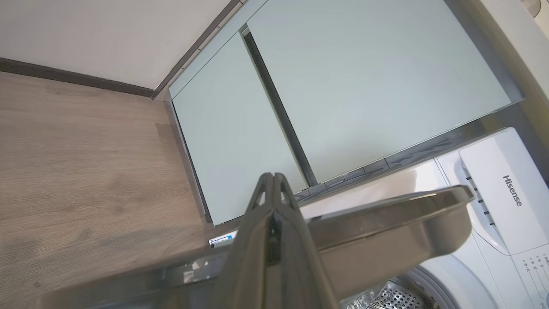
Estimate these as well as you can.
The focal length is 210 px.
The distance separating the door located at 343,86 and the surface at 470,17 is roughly 23.3 centimetres.
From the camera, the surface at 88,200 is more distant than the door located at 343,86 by 7.6 centimetres.
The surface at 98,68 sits 64.2 centimetres from the camera.
